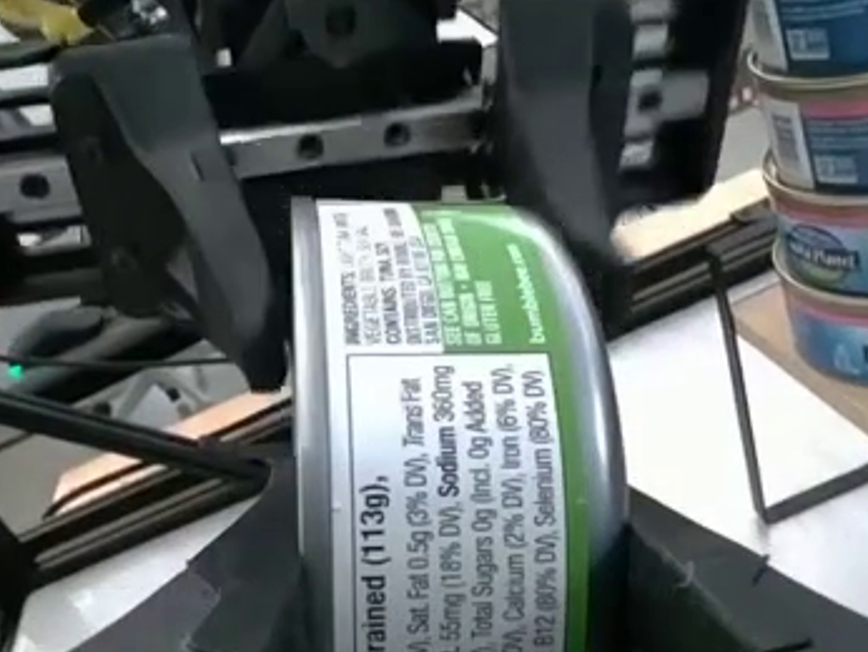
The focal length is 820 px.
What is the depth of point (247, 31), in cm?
18.8
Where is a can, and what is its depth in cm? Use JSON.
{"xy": [457, 447], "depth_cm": 8.6}
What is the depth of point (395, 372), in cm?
8.9
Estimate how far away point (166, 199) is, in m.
0.157
